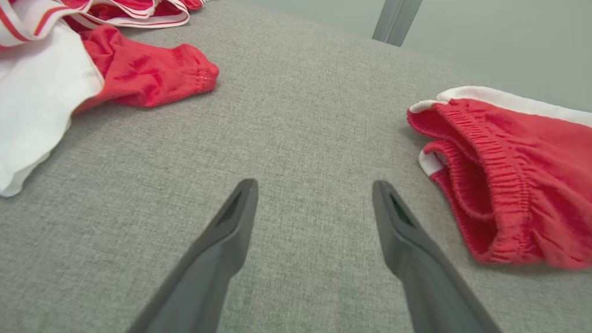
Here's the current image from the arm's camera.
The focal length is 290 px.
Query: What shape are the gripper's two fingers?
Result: They are long and slender, with blunt tips.
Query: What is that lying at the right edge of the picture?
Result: Red fabric with white trim
Query: How much farther into the scene does the surface at (158, 9) lie than the surface at (434, 207), in inches?
Result: Approximately 3.7 in
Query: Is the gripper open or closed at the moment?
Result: The gripper is open, with a gap between its fingers.
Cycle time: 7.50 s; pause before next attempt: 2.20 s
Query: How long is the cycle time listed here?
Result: The cycle time is 7.50 s.
